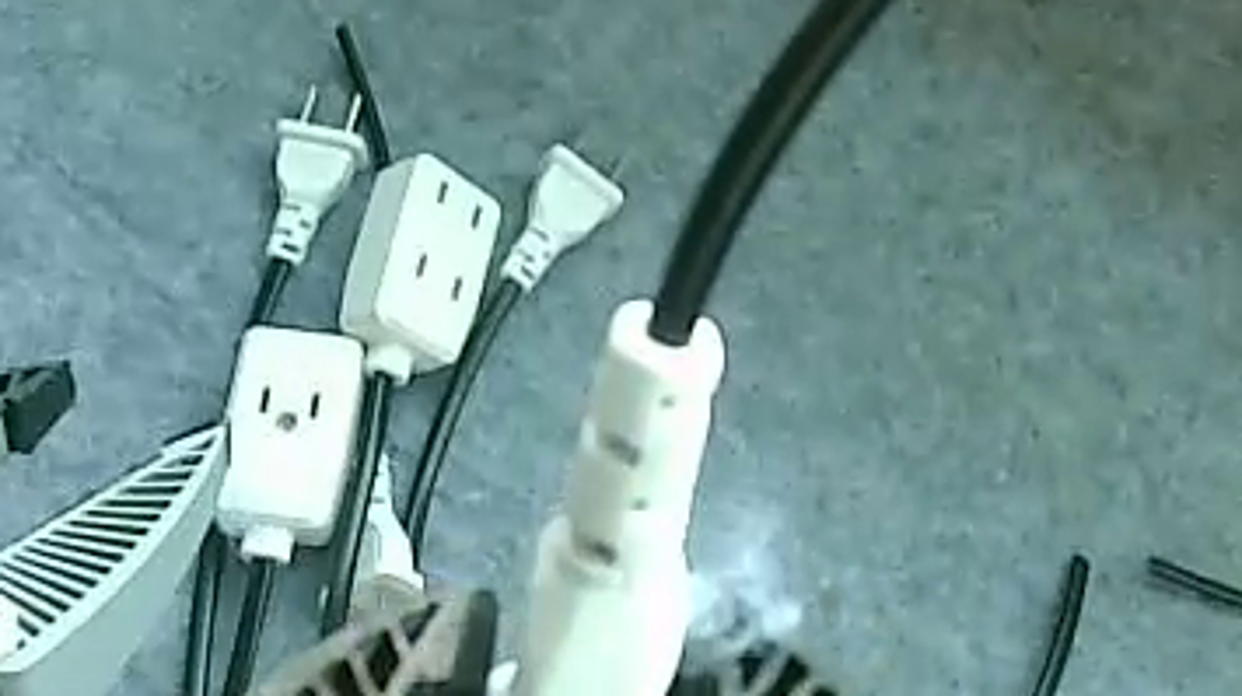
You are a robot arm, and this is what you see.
<question>How broad is the white plug at (425,246)?
[A] 2 cm [B] 3 cm</question>
<answer>B</answer>
